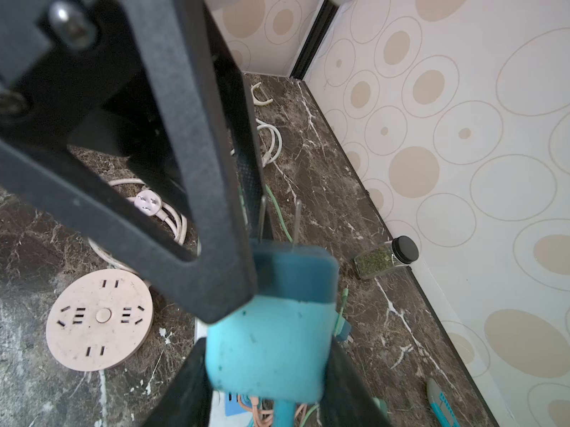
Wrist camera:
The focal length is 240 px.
<question>What's the depth of the point at (471, 197) in this frame (centimetres)? Roughly is fine.</question>
<answer>48 cm</answer>
<question>How far off is the teal charger plug at pixel (278, 333) from whoever took this picture (centimetres)? Roughly is fine.</question>
<answer>8 cm</answer>
<question>What's the depth to the point at (316, 233) (centimetres)? Roughly is fine.</question>
<answer>48 cm</answer>
<question>If you measured from the camera, how much farther would the point at (355, 25) be than the point at (487, 330) (centimetres)? Roughly is fine.</question>
<answer>10 cm</answer>
<question>I need the actual distance from the teal charger plug at pixel (278, 333) to the point at (67, 74), not the on-screen one. In centimetres, please. Roughly is fine.</question>
<answer>8 cm</answer>
